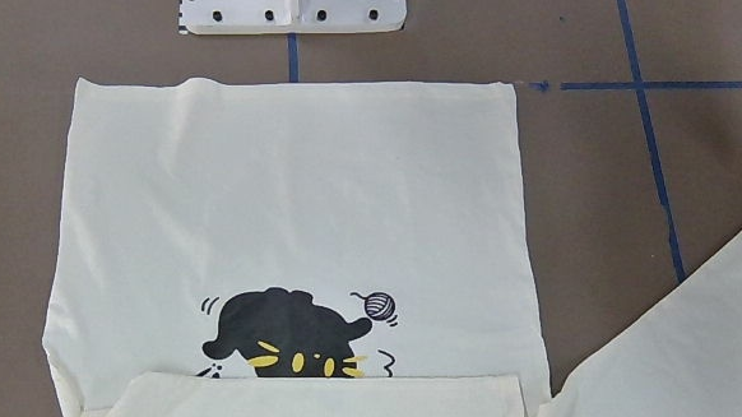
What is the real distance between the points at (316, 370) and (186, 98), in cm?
34.6
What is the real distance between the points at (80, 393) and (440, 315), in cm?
35.6
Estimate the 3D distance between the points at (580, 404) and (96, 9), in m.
0.707
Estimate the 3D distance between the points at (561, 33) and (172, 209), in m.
0.512
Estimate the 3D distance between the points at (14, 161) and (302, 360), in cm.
38.4
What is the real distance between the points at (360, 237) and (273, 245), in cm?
9.0
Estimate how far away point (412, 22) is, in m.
1.039
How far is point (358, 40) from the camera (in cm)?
102.8
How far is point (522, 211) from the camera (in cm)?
94.5
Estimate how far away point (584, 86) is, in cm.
101.9
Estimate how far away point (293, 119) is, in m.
0.971
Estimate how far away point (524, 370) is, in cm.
86.8
